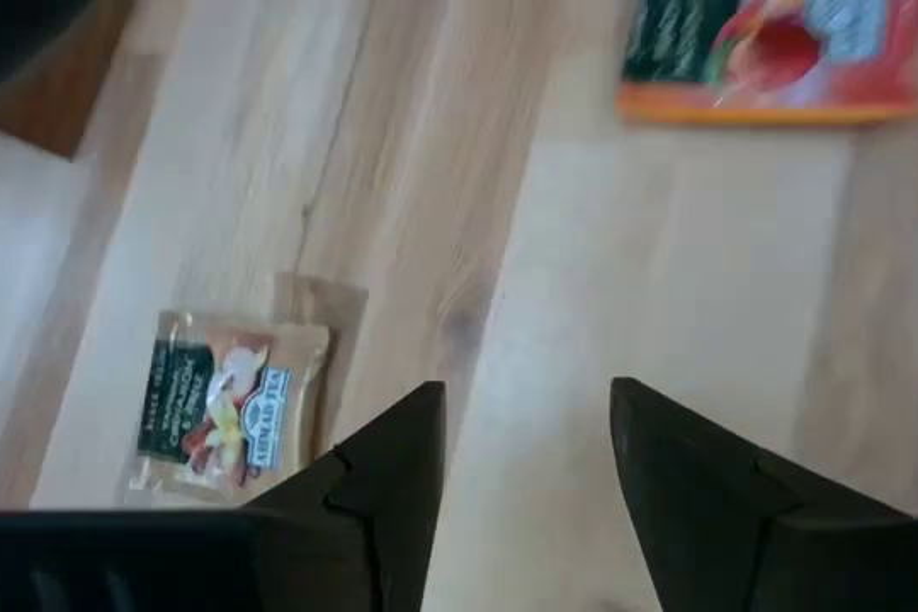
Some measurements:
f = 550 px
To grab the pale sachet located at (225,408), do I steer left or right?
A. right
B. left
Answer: B. left
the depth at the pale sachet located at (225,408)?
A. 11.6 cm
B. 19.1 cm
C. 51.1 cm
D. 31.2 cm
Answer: B. 19.1 cm
